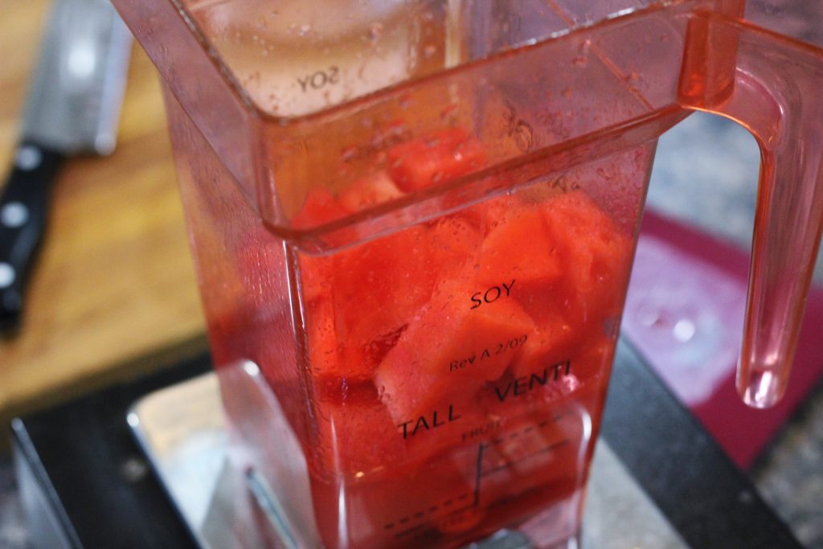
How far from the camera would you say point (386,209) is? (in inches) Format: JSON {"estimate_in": 17.4}
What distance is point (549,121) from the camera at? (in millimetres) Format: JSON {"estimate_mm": 455}
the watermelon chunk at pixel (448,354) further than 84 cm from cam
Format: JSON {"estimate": false}
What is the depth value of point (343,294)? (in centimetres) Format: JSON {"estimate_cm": 45.7}
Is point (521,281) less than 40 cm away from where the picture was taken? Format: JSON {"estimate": false}
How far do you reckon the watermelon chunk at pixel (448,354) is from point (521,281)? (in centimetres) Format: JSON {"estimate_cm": 2.9}
